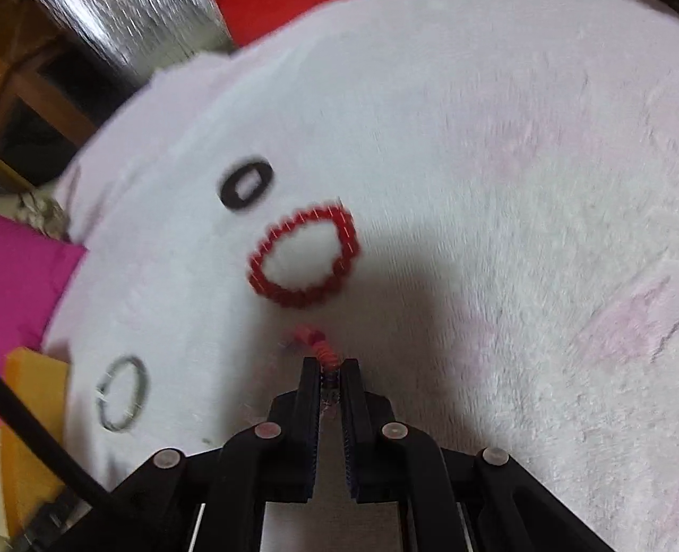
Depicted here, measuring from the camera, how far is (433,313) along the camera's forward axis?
13.0 cm

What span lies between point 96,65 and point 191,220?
92.7cm

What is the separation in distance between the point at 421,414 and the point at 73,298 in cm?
48.3

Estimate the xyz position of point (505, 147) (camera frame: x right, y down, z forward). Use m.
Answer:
(0.090, -0.069, 0.150)

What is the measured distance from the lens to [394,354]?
130 mm

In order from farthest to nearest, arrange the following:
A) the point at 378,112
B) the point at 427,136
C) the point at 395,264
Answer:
the point at 378,112, the point at 427,136, the point at 395,264

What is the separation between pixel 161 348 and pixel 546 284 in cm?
23.6

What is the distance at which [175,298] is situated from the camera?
221 mm

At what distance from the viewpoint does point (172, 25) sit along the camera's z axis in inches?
24.26

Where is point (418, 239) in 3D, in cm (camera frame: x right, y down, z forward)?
(3.7, -1.7, 15.0)

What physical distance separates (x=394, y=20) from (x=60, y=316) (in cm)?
61.7

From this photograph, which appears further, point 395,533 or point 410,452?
point 395,533

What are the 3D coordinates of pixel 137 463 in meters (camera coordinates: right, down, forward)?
(-0.139, 0.130, 0.167)

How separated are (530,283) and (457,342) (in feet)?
0.128

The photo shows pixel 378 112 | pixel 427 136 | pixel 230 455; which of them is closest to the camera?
pixel 230 455

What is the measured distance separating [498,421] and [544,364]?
0.027 metres

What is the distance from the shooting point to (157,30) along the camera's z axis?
0.611m

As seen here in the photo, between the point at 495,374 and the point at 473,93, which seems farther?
the point at 473,93

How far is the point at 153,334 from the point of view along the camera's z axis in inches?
8.53

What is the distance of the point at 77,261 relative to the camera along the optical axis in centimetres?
42.8

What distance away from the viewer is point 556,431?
3.46 inches

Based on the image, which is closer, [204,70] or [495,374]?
[495,374]

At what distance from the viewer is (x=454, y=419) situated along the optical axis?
0.108 metres
